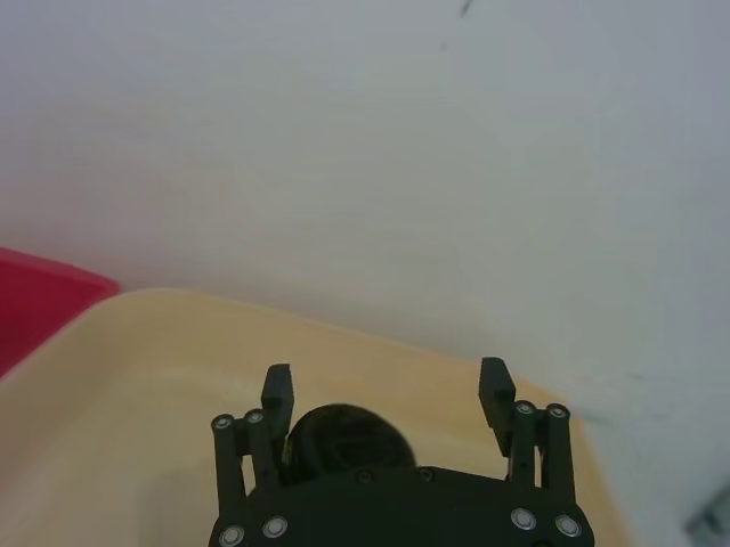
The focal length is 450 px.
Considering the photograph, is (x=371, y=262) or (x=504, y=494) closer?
(x=504, y=494)

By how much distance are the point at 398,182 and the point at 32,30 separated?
293 mm

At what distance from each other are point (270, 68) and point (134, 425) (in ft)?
0.831

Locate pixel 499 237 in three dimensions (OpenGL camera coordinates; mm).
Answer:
(102, 28, -347)

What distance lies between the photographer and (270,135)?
0.337 m

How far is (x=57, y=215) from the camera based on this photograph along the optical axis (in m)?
0.403

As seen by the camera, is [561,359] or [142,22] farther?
[561,359]

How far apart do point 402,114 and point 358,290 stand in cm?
15.2

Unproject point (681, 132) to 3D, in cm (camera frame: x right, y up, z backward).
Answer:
(20.2, 9.1, -28.5)

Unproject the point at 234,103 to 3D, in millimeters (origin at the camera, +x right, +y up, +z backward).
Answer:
(-98, 126, -330)

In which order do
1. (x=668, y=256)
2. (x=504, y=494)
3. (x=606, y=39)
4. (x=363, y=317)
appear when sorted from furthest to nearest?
(x=363, y=317) > (x=668, y=256) > (x=606, y=39) > (x=504, y=494)

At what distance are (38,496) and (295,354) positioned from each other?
6.33 inches

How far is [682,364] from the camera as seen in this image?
36.6 centimetres

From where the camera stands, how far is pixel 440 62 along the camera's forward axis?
293 mm

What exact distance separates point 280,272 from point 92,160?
0.182 meters

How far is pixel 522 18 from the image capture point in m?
0.272

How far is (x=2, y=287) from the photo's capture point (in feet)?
1.122

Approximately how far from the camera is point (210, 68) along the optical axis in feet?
1.052

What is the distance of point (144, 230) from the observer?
0.398 metres

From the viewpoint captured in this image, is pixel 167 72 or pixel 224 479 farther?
pixel 167 72

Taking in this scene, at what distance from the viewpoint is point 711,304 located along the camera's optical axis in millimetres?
336

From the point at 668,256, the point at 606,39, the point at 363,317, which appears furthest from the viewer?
the point at 363,317
